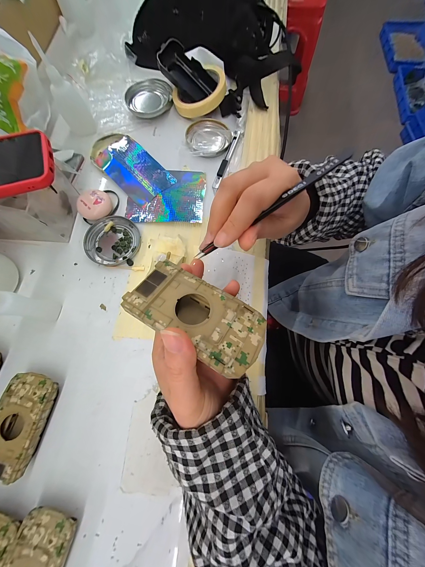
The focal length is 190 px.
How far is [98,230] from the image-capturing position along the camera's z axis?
0.289 meters

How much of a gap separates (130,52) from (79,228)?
391 millimetres

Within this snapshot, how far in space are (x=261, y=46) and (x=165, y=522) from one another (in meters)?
0.746

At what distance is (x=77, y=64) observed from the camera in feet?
1.275

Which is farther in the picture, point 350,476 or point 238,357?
point 350,476

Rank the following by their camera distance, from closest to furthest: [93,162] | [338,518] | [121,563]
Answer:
[338,518], [121,563], [93,162]

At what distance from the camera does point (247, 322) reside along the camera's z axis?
132 mm

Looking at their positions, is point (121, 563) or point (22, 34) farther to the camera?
point (22, 34)

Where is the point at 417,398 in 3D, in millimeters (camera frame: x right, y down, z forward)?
(161, 91, 149)

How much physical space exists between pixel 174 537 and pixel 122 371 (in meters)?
0.179

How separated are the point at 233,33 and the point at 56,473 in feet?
2.375

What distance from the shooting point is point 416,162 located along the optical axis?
7.64 inches

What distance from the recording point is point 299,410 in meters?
0.303

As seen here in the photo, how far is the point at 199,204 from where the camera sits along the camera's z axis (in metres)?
0.305

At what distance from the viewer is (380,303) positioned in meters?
0.196

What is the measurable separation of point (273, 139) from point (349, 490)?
48.1 cm

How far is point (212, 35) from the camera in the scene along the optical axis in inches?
15.19

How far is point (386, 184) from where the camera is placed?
23.8 centimetres

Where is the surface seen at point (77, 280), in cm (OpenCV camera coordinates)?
(-19.4, -0.3, 26.9)

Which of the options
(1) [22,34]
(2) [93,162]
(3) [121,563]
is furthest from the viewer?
(1) [22,34]

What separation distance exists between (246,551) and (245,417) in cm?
8.7

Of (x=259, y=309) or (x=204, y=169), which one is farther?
(x=204, y=169)

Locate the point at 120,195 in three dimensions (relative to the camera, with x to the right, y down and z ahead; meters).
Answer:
(-0.149, -0.141, 0.308)
